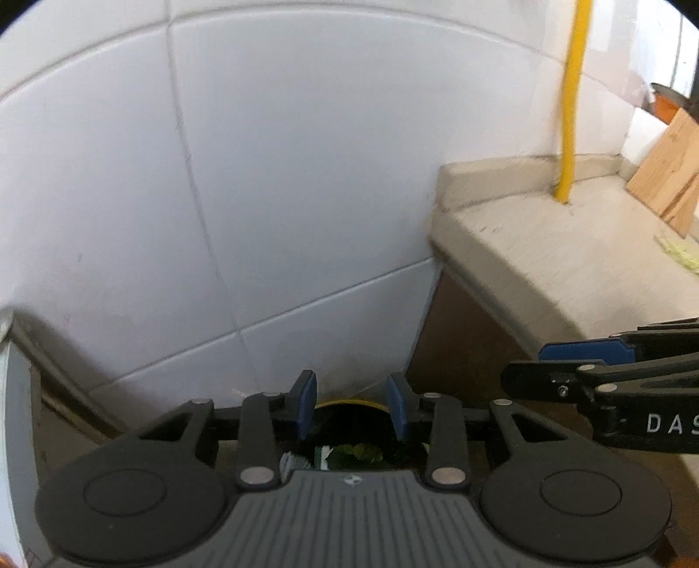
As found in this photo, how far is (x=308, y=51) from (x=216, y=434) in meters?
0.203

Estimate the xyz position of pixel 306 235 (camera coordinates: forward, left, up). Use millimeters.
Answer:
(255, 36, 54)

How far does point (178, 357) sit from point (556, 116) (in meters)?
0.502

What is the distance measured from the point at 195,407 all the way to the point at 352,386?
1.334 feet

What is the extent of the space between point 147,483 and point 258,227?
0.202 metres

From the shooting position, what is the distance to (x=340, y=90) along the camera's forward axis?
18.3 centimetres

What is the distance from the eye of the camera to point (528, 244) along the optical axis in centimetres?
25.8

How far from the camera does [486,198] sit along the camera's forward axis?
307mm

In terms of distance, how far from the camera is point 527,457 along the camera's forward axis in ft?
0.197

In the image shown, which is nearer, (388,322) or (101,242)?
(101,242)

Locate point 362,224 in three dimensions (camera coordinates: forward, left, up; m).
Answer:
(0.276, -0.009, 0.067)

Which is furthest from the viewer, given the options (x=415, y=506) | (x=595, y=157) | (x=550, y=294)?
(x=595, y=157)

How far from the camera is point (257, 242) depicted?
0.235 m

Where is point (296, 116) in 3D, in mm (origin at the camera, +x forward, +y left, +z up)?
(183, 35, 119)

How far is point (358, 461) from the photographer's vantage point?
50.0cm

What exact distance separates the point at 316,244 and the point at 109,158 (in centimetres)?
17.4

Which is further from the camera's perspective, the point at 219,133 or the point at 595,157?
the point at 595,157

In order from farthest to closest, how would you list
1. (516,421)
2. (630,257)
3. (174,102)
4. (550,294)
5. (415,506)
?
(630,257) > (550,294) > (174,102) > (516,421) > (415,506)

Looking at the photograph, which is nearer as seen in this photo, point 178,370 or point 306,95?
point 306,95

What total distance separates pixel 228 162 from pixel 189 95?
0.053 meters

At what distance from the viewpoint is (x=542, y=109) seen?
281 mm

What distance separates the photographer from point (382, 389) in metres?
0.539

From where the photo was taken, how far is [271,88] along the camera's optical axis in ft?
0.529
